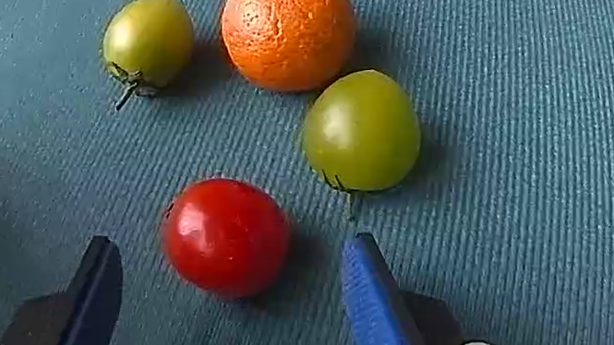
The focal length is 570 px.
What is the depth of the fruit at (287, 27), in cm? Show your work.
Real size ≈ 3.9 cm
Endpoints: (222, 27), (355, 27)
Size in pixels = 355 - 222 = 133 px
Distance from the camera = focal length * real size / size in pixels = 570 * 3.9 / 133 = 16.7 cm
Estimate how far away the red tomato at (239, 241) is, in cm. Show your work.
Real size ≈ 3.0 cm
Endpoints: (166, 212), (283, 260)
Size in pixels = sqrt((283 - 166)^2 + (260 - 212)^2) = 126 px
Distance from the camera = focal length * real size / size in pixels = 570 * 3.0 / 126 = 13.6 cm
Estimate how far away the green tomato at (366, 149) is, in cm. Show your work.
Real size ≈ 2.9 cm
Endpoints: (337, 80), (383, 189)
Size in pixels = sqrt((383 - 337)^2 + (189 - 80)^2) = 118 px
Distance from the camera = focal length * real size / size in pixels = 570 * 2.9 / 118 = 14.0 cm
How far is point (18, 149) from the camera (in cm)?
18.1
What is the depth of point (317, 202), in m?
0.151
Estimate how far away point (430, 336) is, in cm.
8.1
